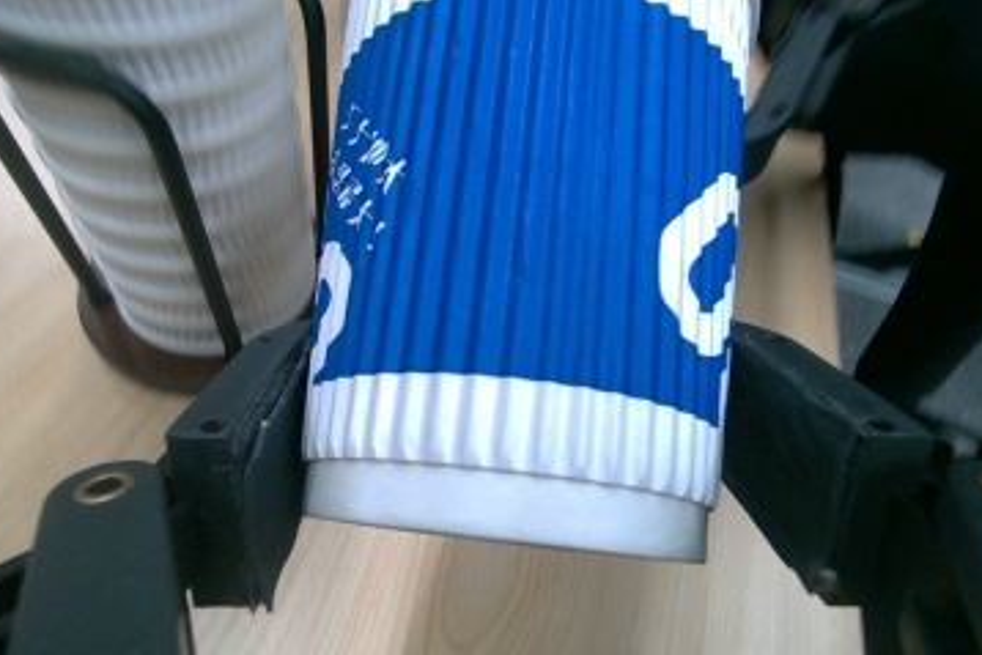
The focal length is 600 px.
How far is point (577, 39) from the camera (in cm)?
6.7
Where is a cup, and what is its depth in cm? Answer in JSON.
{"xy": [522, 343], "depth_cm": 6.4}
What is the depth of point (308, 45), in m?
0.190
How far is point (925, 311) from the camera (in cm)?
42.3
